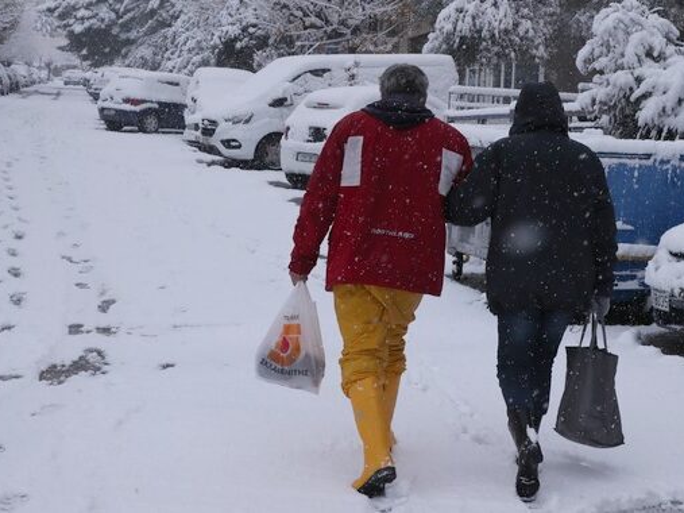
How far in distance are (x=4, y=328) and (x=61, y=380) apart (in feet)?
3.88

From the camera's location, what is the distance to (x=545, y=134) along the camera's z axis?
3742 millimetres

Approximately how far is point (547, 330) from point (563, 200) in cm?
57

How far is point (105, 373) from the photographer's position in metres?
5.29

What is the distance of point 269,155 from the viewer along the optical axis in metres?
16.5

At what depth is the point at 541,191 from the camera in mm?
3686

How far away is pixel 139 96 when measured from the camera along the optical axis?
81.4 ft

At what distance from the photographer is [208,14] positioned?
34214 millimetres

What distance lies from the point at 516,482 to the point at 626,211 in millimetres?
3477

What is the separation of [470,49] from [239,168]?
261 inches

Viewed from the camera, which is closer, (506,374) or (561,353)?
(506,374)

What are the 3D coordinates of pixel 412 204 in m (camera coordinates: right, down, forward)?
(0.29, -0.22, 3.70)

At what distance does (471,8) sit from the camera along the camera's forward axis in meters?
19.5

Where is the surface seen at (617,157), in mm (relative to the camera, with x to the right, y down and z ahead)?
(2049, -738, 6541)

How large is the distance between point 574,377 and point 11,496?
7.87ft

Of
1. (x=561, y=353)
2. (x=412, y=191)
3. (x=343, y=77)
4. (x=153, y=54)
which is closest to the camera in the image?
(x=412, y=191)

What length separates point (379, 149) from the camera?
365cm

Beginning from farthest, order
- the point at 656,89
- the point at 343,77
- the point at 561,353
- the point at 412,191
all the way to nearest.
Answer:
1. the point at 343,77
2. the point at 656,89
3. the point at 561,353
4. the point at 412,191

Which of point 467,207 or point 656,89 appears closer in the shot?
point 467,207

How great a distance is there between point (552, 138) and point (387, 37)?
24.4 m

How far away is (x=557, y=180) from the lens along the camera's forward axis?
3.68 m

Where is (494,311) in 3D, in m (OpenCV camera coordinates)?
(0.67, 0.24, 3.90)

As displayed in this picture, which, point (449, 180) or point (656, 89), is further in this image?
point (656, 89)
